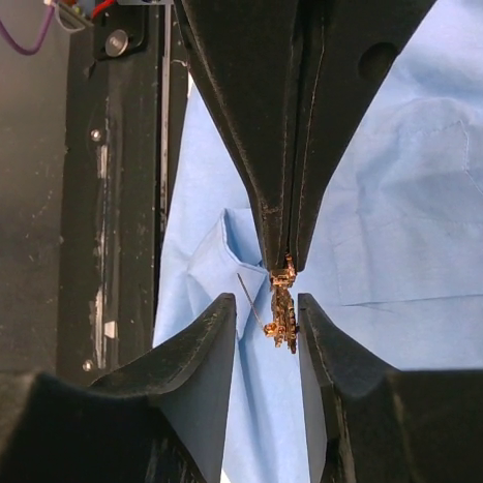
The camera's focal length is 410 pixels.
Q1. With pixel x increasing to the right, is the image centre's x minus the black base rail located at (81, 228)'s x-coordinate positive or negative?
A1. positive

Q2. To keep the black base rail located at (81, 228) in the shot while discarding one half, right or left, which half goes?
A2. right

Q3. Which is safer from a crop that removes the bottom part of the photo, the brooch located at (283, 308) or the black base rail located at (81, 228)?
A3. the black base rail

